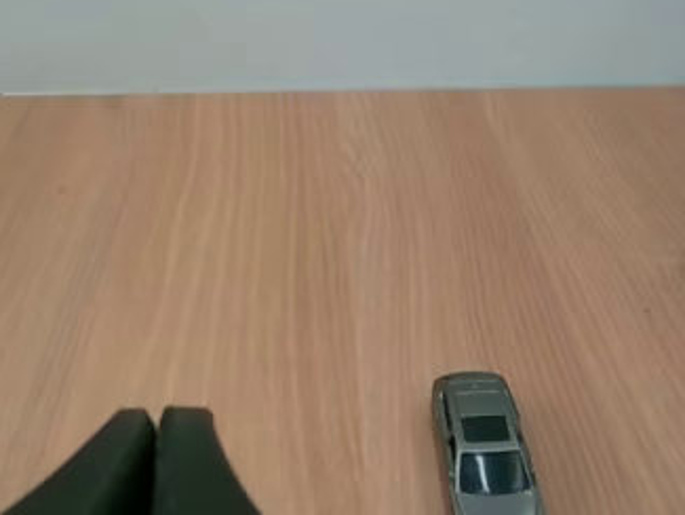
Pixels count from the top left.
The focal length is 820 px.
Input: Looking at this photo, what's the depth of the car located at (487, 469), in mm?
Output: 251 millimeters
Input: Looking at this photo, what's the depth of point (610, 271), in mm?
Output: 358 millimeters
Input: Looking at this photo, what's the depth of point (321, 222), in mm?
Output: 380 millimeters
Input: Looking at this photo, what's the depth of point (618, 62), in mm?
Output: 489 millimeters
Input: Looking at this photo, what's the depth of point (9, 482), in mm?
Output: 260 millimeters
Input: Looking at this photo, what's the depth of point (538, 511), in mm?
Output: 245 millimeters
